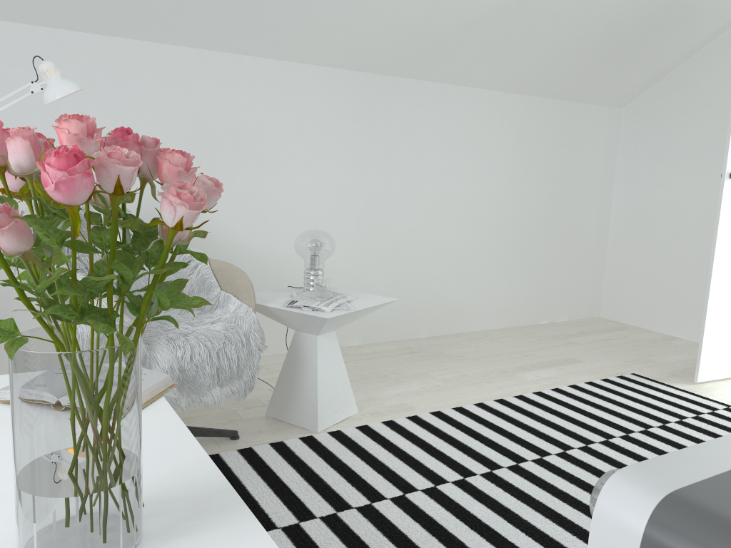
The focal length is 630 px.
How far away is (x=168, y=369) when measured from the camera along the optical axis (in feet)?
6.63

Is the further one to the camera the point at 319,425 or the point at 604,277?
the point at 604,277

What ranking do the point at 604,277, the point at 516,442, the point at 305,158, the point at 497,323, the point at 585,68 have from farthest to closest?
the point at 604,277
the point at 497,323
the point at 585,68
the point at 305,158
the point at 516,442

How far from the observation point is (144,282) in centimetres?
255

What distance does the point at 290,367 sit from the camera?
2681 mm

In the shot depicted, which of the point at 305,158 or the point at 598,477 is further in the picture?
the point at 305,158

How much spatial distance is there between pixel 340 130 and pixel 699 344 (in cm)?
229

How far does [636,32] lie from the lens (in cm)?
390

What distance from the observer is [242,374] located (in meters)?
2.32

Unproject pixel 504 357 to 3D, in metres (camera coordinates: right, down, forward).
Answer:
(0.83, 0.50, 3.78)

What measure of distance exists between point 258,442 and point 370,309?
690 mm

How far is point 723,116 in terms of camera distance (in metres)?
4.16

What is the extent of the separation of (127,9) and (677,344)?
12.7 feet

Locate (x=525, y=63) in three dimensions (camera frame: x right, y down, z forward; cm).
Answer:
(100, -131, 393)

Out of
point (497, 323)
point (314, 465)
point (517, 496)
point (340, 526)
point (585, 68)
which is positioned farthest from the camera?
point (497, 323)

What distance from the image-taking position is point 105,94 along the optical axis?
296 cm

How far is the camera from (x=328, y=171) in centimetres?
362

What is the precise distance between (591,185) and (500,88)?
45.9 inches

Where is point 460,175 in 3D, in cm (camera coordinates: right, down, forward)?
(61, -64, 411)

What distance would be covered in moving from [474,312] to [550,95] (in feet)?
5.23

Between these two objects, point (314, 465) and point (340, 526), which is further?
point (314, 465)

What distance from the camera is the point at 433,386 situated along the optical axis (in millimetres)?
3212

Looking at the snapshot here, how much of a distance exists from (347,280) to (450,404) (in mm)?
1135
